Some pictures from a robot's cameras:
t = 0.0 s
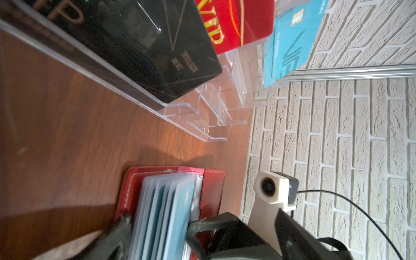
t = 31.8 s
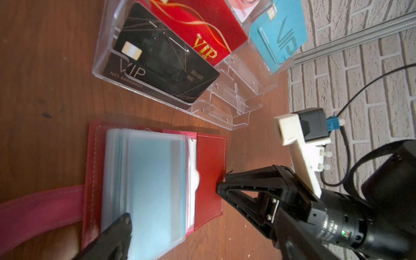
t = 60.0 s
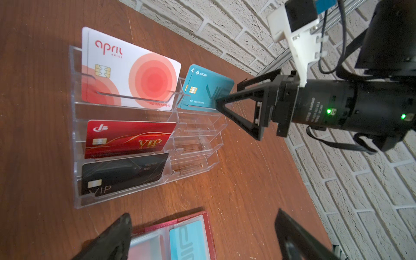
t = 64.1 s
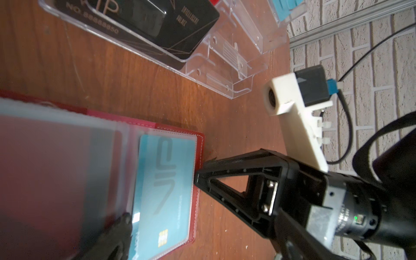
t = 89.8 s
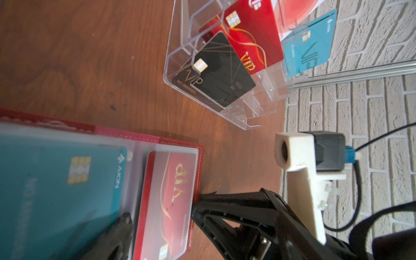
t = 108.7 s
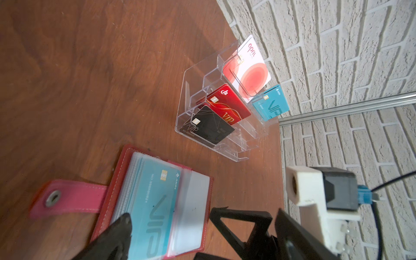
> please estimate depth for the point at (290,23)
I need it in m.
0.421
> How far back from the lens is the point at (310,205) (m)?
0.129
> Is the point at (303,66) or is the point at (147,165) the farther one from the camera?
point at (303,66)
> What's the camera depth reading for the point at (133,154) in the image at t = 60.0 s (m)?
0.180
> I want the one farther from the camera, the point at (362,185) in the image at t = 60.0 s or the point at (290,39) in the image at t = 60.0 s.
point at (362,185) in the image at t = 60.0 s
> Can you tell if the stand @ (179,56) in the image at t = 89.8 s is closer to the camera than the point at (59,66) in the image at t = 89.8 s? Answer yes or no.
no
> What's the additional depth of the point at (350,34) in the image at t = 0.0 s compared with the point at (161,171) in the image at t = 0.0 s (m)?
0.336
